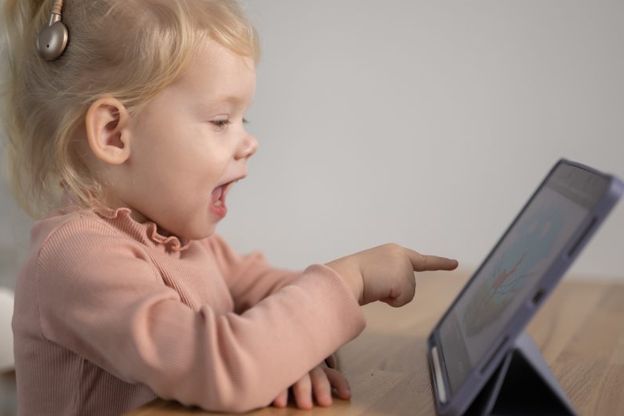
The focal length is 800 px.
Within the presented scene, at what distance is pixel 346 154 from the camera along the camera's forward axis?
2.16 meters

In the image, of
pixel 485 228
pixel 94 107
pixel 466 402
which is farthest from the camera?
pixel 485 228

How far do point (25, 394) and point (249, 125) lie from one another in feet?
5.06

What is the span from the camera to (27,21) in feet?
3.06

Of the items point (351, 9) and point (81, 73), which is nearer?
point (81, 73)

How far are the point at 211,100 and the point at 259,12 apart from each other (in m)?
1.42

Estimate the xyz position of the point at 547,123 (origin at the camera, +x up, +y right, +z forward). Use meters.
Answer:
(0.20, 0.56, 1.93)

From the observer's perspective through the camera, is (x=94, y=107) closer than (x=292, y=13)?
Yes

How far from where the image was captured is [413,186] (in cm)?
209

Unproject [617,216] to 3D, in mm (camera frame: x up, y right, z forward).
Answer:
(-19, 702, 1880)

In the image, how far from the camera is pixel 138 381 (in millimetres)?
630

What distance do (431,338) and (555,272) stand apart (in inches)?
13.6

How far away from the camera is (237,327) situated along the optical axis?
24.9 inches

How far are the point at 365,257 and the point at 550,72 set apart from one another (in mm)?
1318

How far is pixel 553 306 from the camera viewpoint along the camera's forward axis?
1102 mm

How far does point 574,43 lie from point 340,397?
1466 mm

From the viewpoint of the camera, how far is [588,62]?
1.88 m

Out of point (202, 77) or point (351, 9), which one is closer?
point (202, 77)

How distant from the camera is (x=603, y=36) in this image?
186 centimetres

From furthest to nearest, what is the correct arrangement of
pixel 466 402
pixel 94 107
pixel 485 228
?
pixel 485 228 > pixel 94 107 > pixel 466 402

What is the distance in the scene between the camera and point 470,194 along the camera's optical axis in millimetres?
2022

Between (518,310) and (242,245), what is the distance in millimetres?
1793

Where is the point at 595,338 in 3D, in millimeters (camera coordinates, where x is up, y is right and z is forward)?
(-145, 317, 913)
